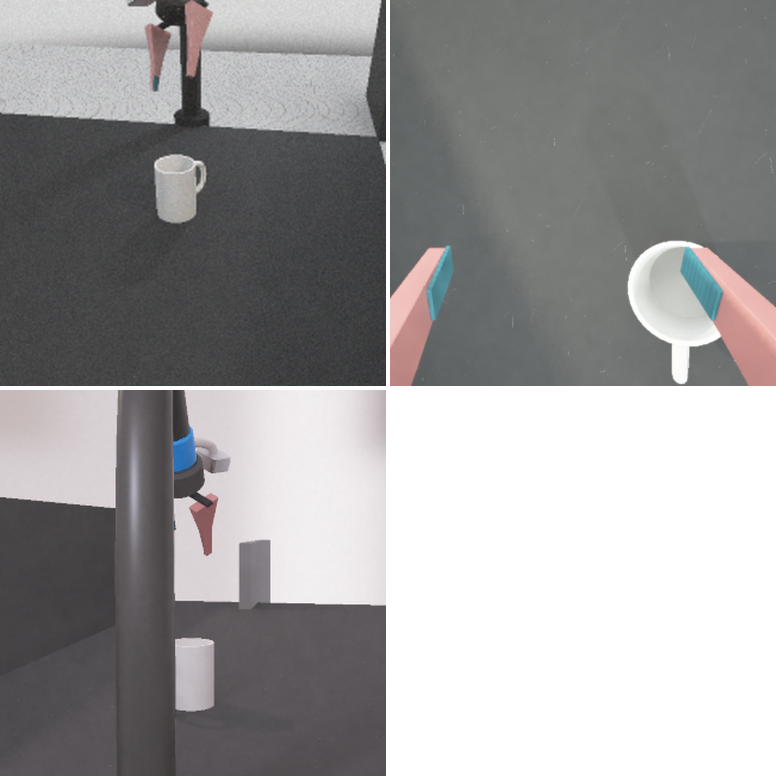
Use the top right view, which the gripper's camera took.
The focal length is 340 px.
- Identify whichever of the mug near (670, 303) and point (549, 129) lies farther from the camera.
- Point (549, 129).
- Identify whichever of point (697, 201) and point (486, 241) lies farther from the camera.
- Point (486, 241).
- Identify whichever of point (766, 145) and point (605, 77) lies farther from the camera.
- Point (605, 77).
- Could you estimate how far point (697, 111) is from the camera? Give it in cm. Round it.
- 36 cm.
- Find the depth of point (673, 88). Give it in cm. Round it.
- 37 cm.
- distance point (605, 77) and the mug near (670, 303)
Give it in cm. Round it.
- 25 cm.
